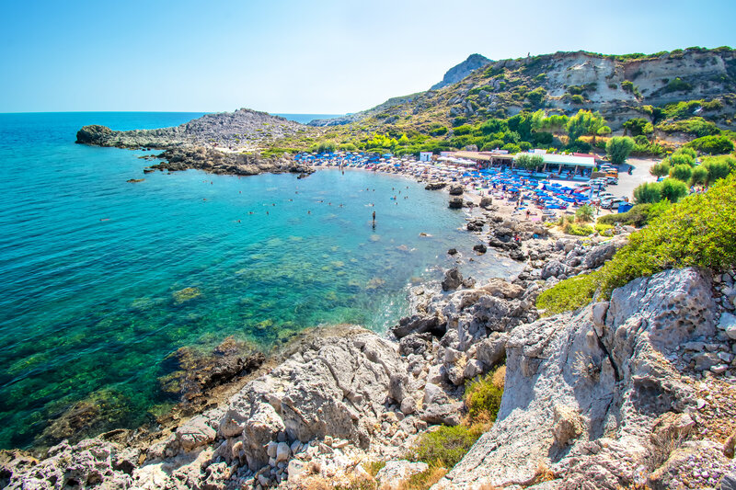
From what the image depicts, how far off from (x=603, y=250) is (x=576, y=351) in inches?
638

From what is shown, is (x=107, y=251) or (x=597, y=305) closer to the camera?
(x=597, y=305)

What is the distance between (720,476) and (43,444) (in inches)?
922

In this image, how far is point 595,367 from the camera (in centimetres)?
892

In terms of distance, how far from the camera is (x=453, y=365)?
16578 millimetres

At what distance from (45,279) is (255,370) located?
2458cm

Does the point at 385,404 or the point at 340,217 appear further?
the point at 340,217

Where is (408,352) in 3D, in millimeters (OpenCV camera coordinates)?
(2543, 6686, 19719)

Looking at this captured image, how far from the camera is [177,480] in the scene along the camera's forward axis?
448 inches

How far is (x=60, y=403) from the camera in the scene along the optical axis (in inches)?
662

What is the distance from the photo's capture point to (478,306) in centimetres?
1923

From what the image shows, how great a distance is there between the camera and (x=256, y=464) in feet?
36.5

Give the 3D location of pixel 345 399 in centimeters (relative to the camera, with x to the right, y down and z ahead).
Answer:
(-96, 657, 1348)

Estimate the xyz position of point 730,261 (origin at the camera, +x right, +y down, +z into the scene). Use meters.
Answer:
(9.11, 0.42, 7.97)

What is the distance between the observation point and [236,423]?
12.3m

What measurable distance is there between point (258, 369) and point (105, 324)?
13196mm

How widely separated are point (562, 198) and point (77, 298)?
61031 mm

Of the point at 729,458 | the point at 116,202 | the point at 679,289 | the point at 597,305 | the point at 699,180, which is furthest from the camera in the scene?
the point at 116,202

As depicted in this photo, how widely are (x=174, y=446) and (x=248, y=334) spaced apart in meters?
9.86

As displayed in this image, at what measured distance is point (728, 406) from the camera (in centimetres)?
624

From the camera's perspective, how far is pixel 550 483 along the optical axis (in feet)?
22.0

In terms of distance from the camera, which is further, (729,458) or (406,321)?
(406,321)

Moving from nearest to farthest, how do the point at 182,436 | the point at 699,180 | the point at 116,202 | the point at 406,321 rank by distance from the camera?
1. the point at 182,436
2. the point at 406,321
3. the point at 699,180
4. the point at 116,202
